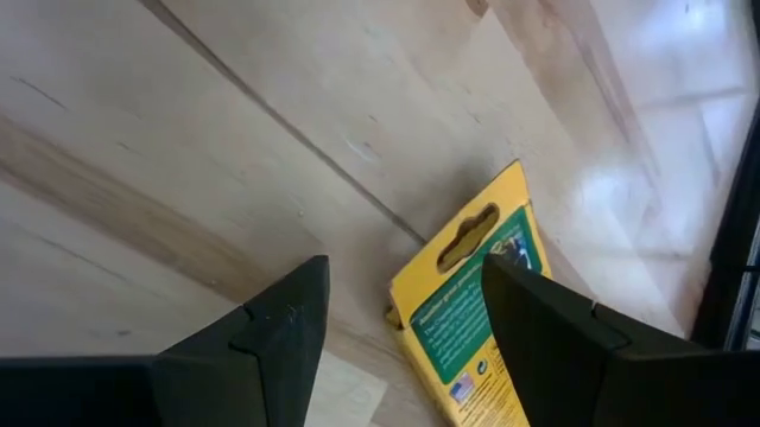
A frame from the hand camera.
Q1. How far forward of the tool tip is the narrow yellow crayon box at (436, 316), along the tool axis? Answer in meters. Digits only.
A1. 0.019

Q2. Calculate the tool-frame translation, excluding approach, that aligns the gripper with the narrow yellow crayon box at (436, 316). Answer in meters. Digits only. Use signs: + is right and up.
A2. [0.010, -0.027]

